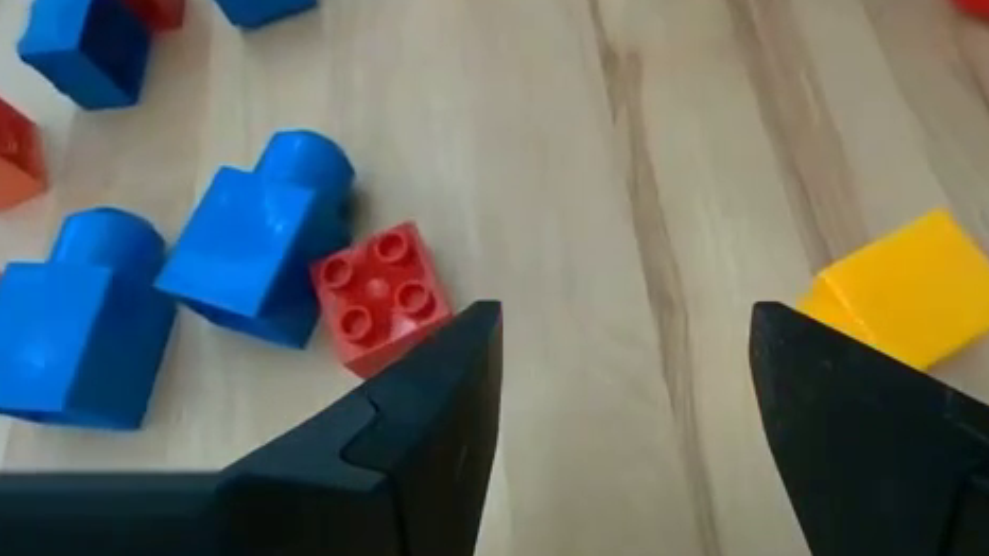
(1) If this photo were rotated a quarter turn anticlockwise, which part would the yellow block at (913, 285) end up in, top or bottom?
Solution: Top
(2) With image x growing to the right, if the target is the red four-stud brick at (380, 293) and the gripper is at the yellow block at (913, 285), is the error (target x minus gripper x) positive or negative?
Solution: Negative
